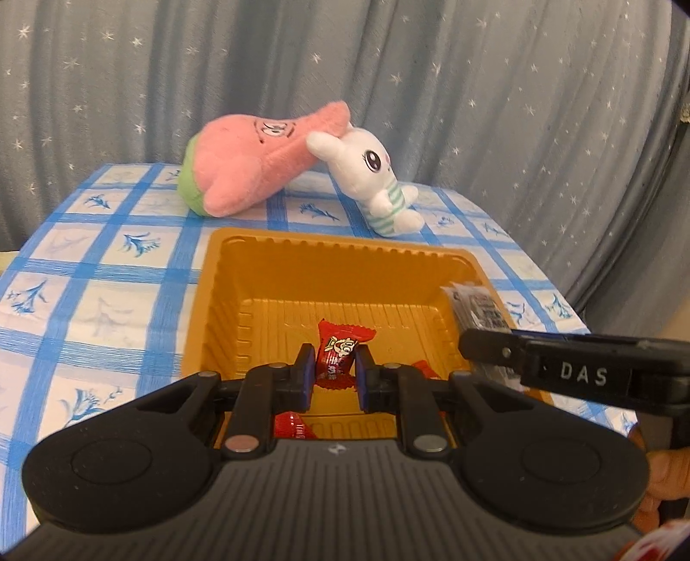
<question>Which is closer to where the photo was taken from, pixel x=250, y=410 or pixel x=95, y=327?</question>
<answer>pixel x=250, y=410</answer>
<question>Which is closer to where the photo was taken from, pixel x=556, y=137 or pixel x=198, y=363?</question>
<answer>pixel x=198, y=363</answer>
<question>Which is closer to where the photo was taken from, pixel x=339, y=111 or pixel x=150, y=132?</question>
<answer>pixel x=339, y=111</answer>
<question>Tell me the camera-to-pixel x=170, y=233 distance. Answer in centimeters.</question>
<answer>36.6</answer>
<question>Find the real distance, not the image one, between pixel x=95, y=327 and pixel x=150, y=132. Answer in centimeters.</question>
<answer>45.5</answer>
